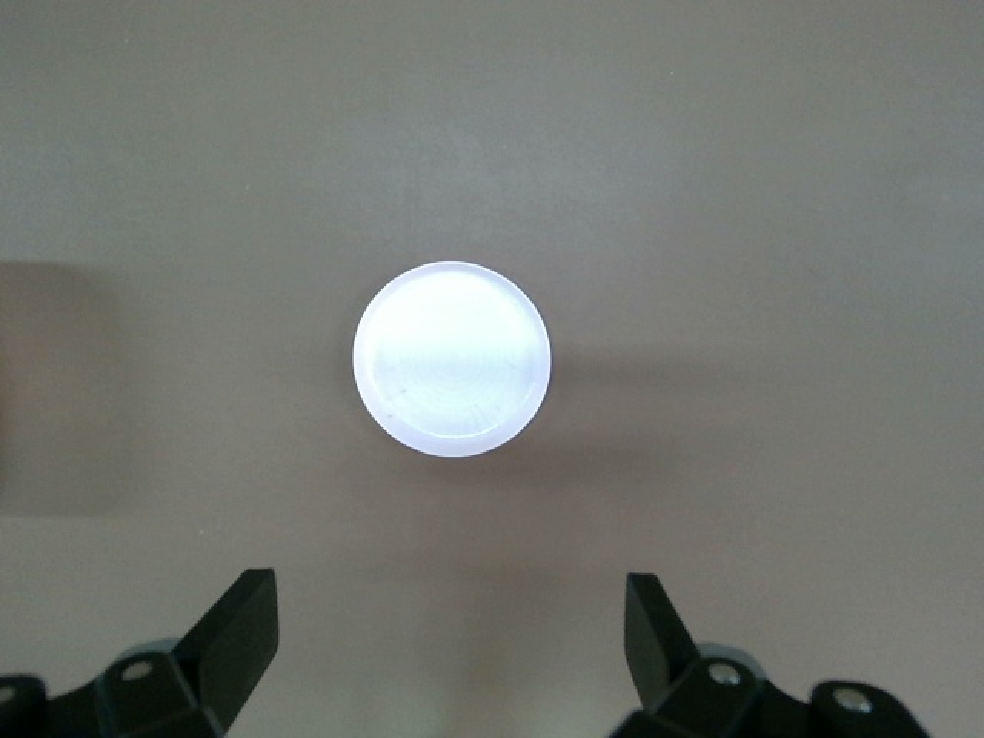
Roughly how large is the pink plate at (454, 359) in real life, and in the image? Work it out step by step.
Physical size: about 18.8 cm
Endpoints: (352, 359), (551, 359)
Apparent size = 551 - 352 = 199 px
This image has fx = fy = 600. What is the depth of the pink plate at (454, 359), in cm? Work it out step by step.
Distance from the camera = focal length * physical size / apparent size = 600 * 18.8 / 199 = 56.7 cm
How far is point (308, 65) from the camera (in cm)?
53.5
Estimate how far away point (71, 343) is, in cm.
58.2
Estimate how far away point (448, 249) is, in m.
0.56
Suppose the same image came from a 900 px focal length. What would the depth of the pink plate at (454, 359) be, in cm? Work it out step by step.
Distance from the camera = focal length * physical size / apparent size = 900 * 18.8 / 199 = 85.0 cm
